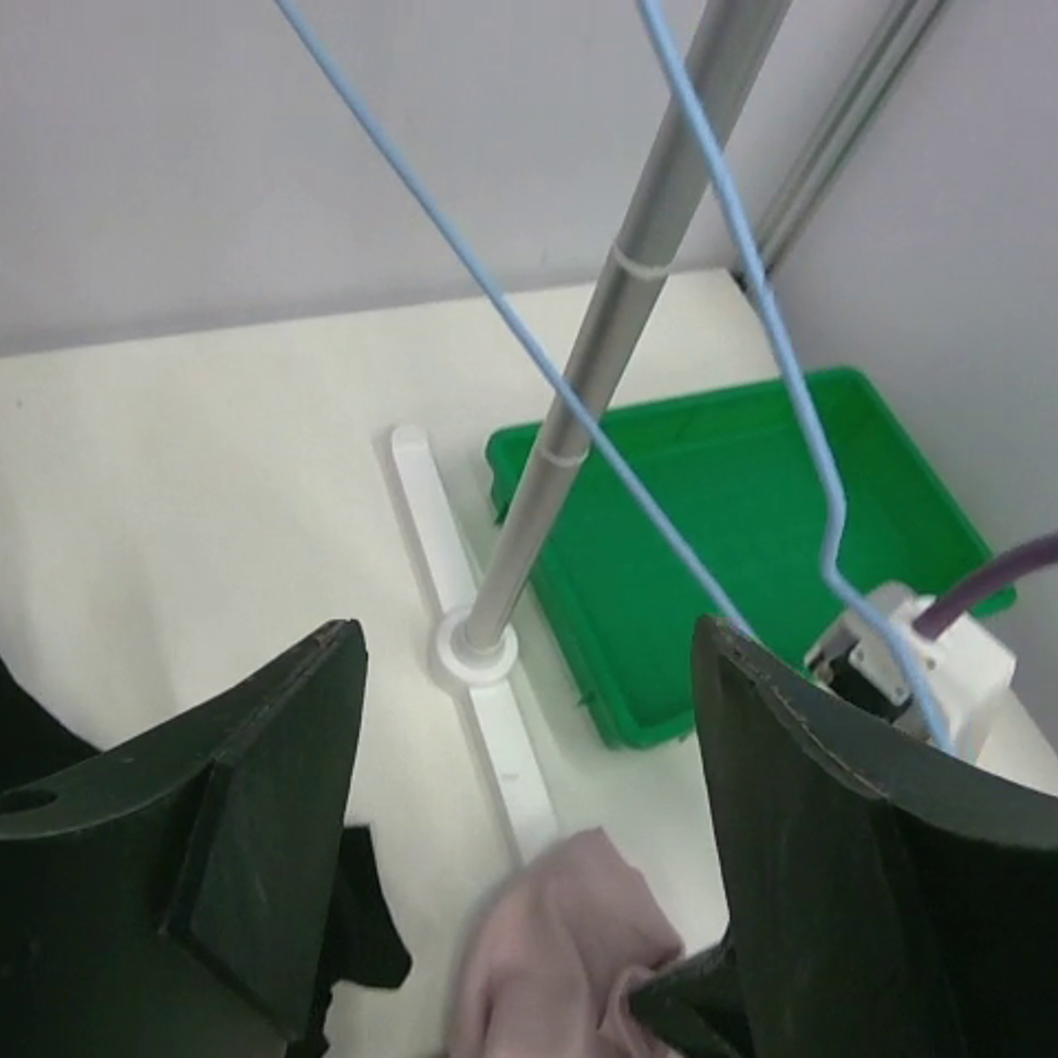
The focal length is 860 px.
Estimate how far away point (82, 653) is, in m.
0.532
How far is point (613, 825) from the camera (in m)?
0.559
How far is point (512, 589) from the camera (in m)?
0.486
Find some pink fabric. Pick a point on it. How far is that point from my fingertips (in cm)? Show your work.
Where the fingertips would meet: pixel (526, 641), depth: about 14.9 cm
Pink fabric: pixel (576, 931), depth: about 47.3 cm
Forward = object depth - fingertip depth = 47.3 - 14.9 = 32.4 cm
Right of the fingertips: about 3.0 cm
Down from the fingertips: about 20.2 cm
Distance = sqrt(forward^2 + right^2 + down^2) = sqrt(32.4^2 + 3.0^2 + 20.2^2) = 38.3 cm
